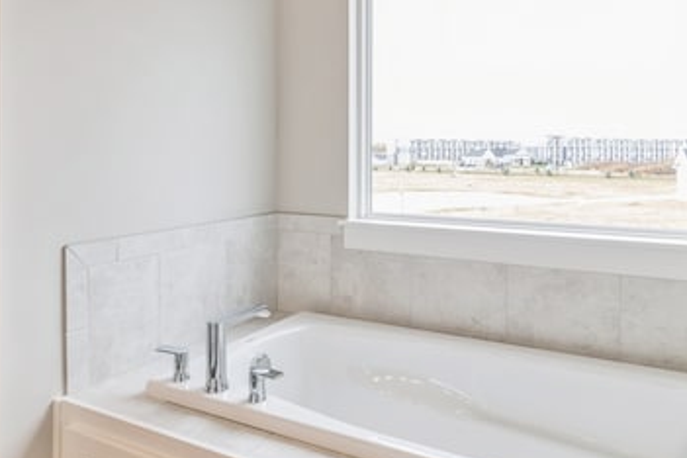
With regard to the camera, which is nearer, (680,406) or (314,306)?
(680,406)

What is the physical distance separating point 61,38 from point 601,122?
5.87ft

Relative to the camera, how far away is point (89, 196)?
1720 millimetres

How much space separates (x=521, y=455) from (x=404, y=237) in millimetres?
848

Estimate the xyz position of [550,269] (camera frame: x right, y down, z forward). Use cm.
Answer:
(72, 13, 208)

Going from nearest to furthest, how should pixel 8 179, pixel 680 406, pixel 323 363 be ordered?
pixel 8 179
pixel 680 406
pixel 323 363

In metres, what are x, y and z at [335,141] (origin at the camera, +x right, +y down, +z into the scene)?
(-0.04, -0.38, 2.47)

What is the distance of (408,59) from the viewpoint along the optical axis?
94.4 inches

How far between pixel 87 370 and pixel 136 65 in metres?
0.97

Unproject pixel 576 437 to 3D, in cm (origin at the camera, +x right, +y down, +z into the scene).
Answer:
(73, 65, 193)

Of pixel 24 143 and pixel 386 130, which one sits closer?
pixel 24 143

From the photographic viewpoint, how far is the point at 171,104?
6.56 feet

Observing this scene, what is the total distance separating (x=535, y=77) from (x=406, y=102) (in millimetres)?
526

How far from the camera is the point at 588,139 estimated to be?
2.09 meters

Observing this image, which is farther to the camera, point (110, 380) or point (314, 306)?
point (314, 306)

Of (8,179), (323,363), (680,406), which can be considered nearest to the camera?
(8,179)

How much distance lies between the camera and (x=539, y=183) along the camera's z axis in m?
2.18

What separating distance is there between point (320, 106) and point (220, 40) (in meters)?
0.52

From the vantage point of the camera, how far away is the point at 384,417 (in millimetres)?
2167

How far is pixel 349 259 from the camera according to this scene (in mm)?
2475

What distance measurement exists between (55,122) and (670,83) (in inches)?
76.6

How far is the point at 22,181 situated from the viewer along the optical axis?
152 cm

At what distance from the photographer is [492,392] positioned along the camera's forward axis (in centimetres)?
204
